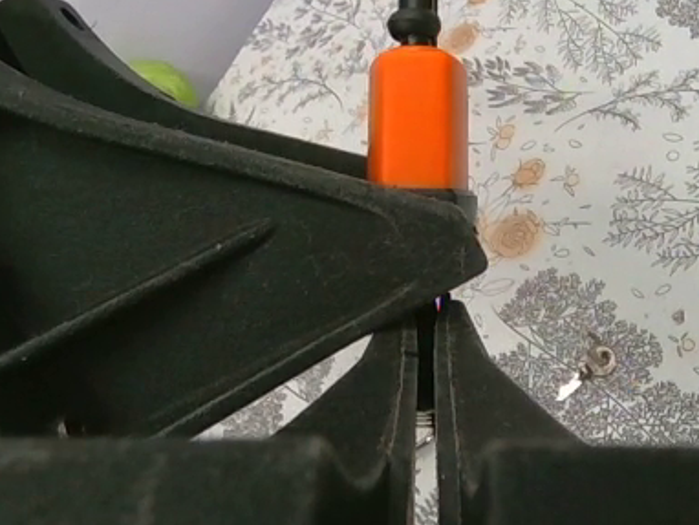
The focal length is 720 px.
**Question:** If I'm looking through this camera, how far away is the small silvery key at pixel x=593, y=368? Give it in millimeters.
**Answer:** Around 325 millimeters

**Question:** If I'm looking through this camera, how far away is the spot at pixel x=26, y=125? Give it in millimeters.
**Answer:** Around 119 millimeters

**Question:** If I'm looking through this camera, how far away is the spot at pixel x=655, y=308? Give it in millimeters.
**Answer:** Around 316 millimeters

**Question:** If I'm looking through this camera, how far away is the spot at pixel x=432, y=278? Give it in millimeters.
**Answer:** Around 120 millimeters

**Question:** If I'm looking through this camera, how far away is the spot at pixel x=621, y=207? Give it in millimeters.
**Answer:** Around 350 millimeters

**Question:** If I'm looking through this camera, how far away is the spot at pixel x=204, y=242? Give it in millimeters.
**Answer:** Around 120 millimeters

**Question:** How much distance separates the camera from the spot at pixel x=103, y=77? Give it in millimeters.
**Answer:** Around 177 millimeters

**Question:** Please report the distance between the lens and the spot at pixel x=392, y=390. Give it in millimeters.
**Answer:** Around 97 millimeters

